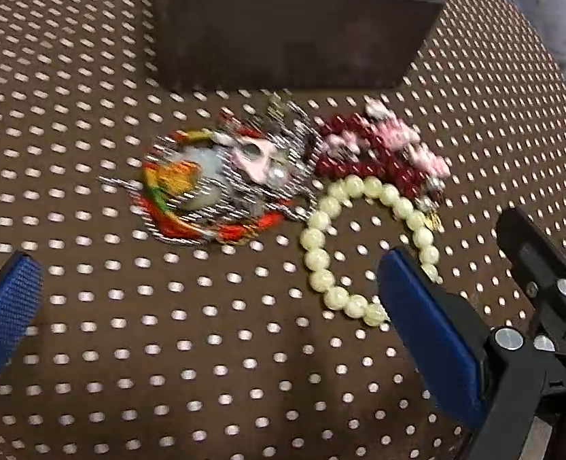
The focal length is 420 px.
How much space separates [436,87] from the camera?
0.245 metres

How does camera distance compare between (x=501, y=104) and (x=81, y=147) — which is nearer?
(x=81, y=147)

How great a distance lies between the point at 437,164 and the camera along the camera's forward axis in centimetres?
21.1

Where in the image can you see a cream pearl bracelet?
(350,239)

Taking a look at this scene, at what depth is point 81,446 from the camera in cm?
12.5

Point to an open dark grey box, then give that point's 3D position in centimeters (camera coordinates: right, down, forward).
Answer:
(289,2), at (0.5, -9.4, 15.7)

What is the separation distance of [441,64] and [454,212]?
11.5 centimetres

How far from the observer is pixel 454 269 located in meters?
0.194

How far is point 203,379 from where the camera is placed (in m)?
0.147

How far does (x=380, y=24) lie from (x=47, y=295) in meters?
0.189

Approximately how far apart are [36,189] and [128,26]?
11.4cm

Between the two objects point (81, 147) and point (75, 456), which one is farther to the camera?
point (81, 147)

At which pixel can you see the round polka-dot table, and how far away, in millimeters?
(71, 96), 179 millimeters

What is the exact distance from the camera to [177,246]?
0.542ft

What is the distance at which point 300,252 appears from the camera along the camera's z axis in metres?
0.179

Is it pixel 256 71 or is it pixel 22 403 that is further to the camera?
pixel 256 71

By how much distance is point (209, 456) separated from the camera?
13.6cm

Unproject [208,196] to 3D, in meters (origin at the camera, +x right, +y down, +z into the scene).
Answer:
(-0.030, -0.014, 0.170)

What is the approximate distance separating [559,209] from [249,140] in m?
0.205

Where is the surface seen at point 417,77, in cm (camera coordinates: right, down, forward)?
(8.8, -9.1, 24.5)
